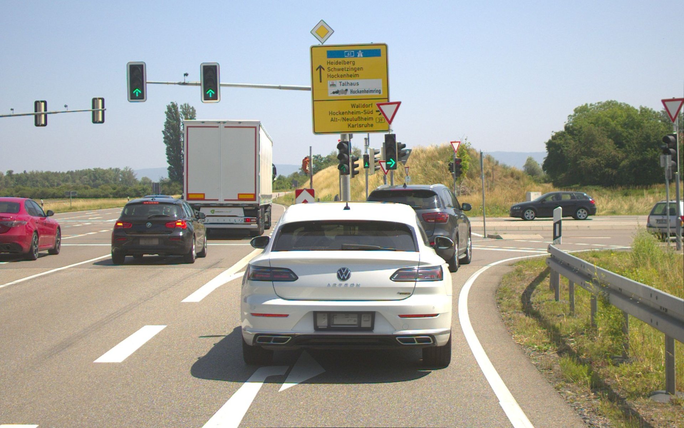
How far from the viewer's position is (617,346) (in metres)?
12.0

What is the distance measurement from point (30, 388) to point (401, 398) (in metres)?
2.93

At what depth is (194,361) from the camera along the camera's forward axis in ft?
36.3

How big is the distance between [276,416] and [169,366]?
8.48ft

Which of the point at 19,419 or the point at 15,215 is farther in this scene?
the point at 15,215

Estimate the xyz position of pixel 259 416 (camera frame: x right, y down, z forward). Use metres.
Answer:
(-0.55, 1.41, 8.36)

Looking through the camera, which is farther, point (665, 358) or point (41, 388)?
point (665, 358)

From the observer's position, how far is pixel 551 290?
19291 millimetres

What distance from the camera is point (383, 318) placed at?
948 cm

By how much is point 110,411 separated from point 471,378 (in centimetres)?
314

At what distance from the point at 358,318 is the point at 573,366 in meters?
2.32

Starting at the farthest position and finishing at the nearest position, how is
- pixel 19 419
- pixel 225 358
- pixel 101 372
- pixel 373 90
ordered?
pixel 373 90 > pixel 225 358 > pixel 101 372 > pixel 19 419

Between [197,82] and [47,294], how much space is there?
78.0 feet

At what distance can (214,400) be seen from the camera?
355 inches

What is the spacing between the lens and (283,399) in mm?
9087

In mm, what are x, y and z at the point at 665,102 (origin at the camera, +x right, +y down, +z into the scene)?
(9621, -3148, 36030)

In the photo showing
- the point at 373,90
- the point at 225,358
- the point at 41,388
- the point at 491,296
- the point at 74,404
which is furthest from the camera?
the point at 373,90

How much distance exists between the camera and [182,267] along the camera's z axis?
81.9 feet

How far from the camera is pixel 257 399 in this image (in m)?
9.06

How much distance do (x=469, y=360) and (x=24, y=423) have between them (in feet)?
14.7

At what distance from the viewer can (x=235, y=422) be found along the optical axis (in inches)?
324

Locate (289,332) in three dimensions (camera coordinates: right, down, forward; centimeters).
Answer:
(-40, 96, 959)

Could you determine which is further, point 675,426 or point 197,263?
point 197,263
